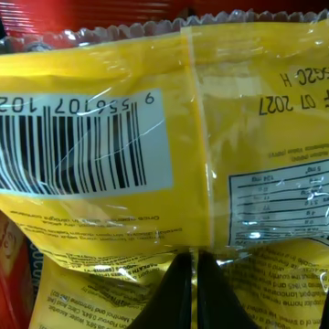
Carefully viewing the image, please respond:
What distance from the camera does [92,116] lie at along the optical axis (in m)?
0.07

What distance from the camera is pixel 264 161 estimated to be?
0.07m

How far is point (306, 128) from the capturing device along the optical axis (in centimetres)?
7.0

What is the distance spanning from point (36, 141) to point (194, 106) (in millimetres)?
38

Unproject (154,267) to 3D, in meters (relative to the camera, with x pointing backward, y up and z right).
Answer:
(-0.094, -0.032, -0.003)

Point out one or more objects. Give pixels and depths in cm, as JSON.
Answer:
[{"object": "yellow snack bag", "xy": [172, 91], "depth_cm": 6.7}]

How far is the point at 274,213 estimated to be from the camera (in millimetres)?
80

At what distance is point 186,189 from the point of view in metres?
0.08

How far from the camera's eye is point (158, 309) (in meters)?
0.06

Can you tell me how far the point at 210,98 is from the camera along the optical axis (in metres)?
0.07

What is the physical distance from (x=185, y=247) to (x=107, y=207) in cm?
2.6

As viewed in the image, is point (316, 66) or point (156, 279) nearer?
point (316, 66)

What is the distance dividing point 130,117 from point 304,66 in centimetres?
4.3

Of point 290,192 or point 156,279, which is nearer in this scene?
point 290,192

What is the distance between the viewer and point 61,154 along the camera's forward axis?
0.07m

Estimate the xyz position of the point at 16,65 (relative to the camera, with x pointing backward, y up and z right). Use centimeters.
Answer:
(-6.8, 2.2, -3.2)

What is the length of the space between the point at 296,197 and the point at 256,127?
0.93 inches
